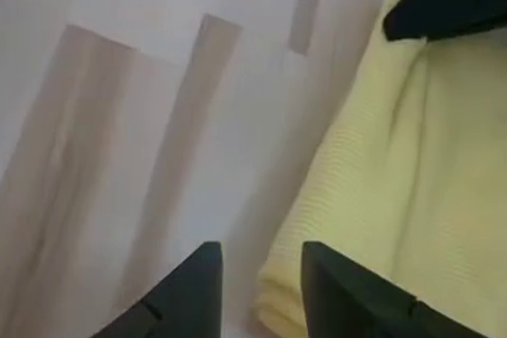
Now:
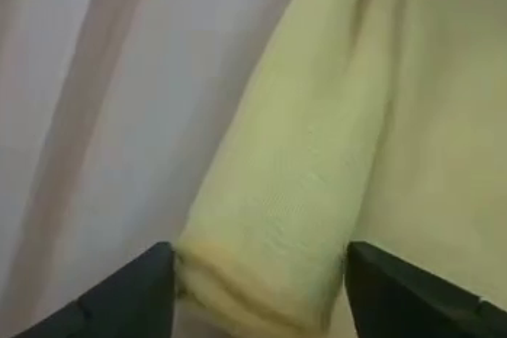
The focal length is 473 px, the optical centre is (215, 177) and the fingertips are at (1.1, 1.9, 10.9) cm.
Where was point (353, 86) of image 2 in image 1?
[387, 157]
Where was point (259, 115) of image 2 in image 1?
[320, 176]
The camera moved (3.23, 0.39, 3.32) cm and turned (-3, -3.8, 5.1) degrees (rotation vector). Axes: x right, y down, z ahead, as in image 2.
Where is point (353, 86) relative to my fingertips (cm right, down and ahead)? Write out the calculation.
Same point in image 1: (387, 157)
Lens distortion: small
Without the rotation = (387, 157) rotated by (3, 3.8, -5.1) degrees = (421, 114)
Disparity in x = 421 - 353 = 68 px
Pixels from centre = 421 - 215 = 206 px
Depth = (focal length * move right - pixels from centre * move ahead) / disparity = (473 * 3.23 - 206 * 3.32) / 68 = (1527.79 - 683.92) / 68 = 843.87 / 68 = 12.4 cm
Right of the camera = (x - centre x) * depth / focal length = (353 - 215) * 12.4 / 473 = 3.6 cm
Down from the camera = (y - centre y) * depth / focal length = (86 - 177) * 12.4 / 473 = -2.4 cm
Offset = (right, down, depth) - fingertips = (3.6, -2.4, 12.4) - (1.1, 1.9, 10.9) = (2.5, -4.3, 1.5) cm
Would the fingertips close on that exact spot? no
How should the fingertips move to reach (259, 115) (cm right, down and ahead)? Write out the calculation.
Same point in image 1: (320, 176)
Lens distortion: small
Without the rotation = (320, 176) rotated by (3, 3.8, -5.1) degrees = (352, 140)
Disparity in x = 352 - 259 = 93 px
Pixels from centre = 352 - 215 = 137 px
Depth = (focal length * move right - pixels from centre * move ahead) / disparity = (473 * 3.23 - 137 * 3.32) / 93 = (1527.79 - 454.84) / 93 = 1072.95 / 93 = 11.5 cm
Right of the camera = (x - centre x) * depth / focal length = (259 - 215) * 11.5 / 473 = 1.1 cm
Down from the camera = (y - centre y) * depth / focal length = (115 - 177) * 11.5 / 473 = -1.5 cm
Offset = (right, down, depth) - fingertips = (1.1, -1.5, 11.5) - (1.1, 1.9, 10.9) = (0.0, -3.4, 0.6) cm
Would the fingertips close on that exact spot? no
